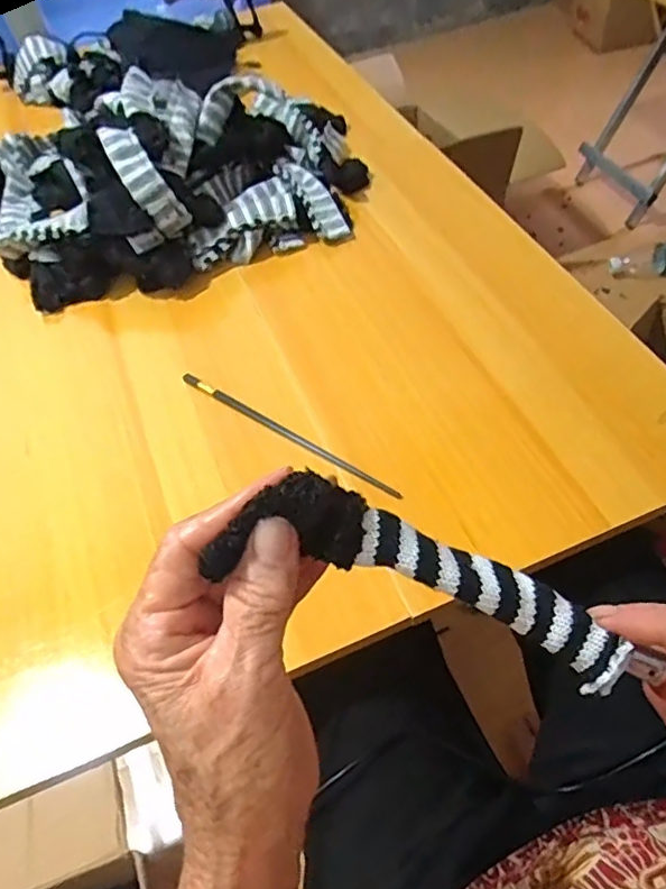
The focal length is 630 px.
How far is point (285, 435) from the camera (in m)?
0.52
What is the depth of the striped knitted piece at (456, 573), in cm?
23.2
